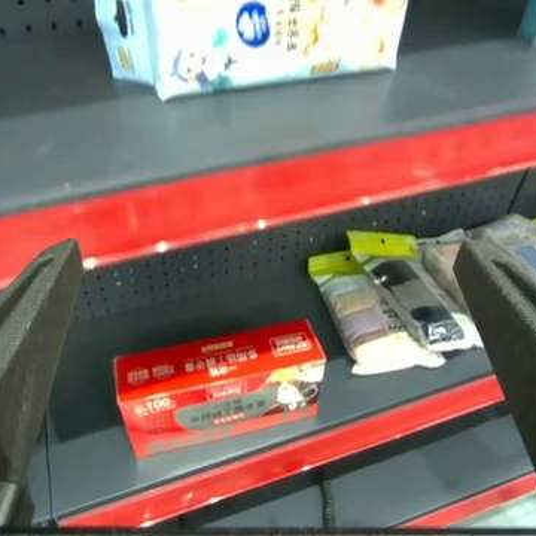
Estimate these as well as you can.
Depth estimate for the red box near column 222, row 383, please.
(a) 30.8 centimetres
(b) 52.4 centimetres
(b) 52.4 centimetres
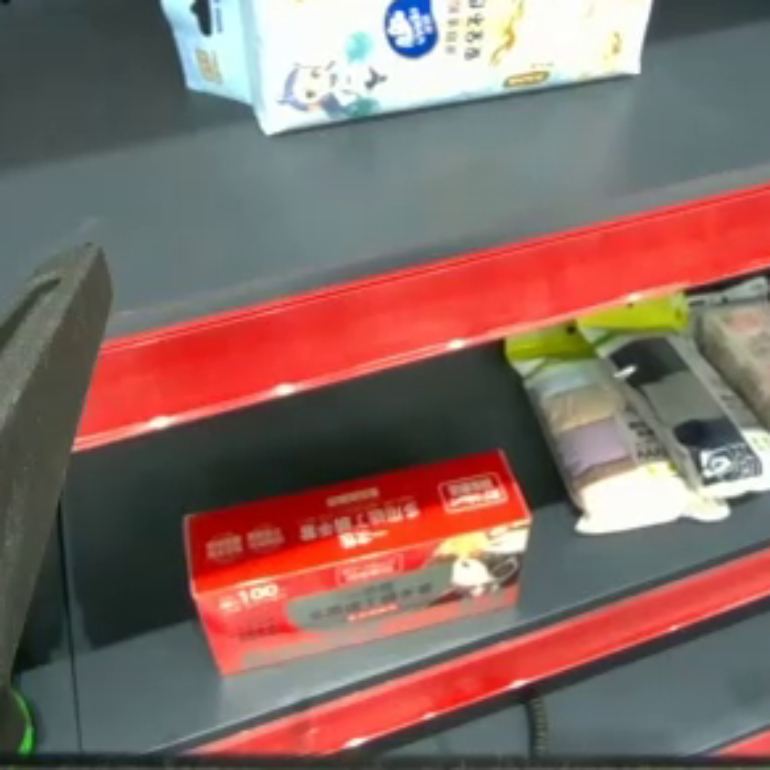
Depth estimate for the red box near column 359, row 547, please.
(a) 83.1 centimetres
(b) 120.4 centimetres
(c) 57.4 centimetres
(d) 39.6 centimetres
(c) 57.4 centimetres
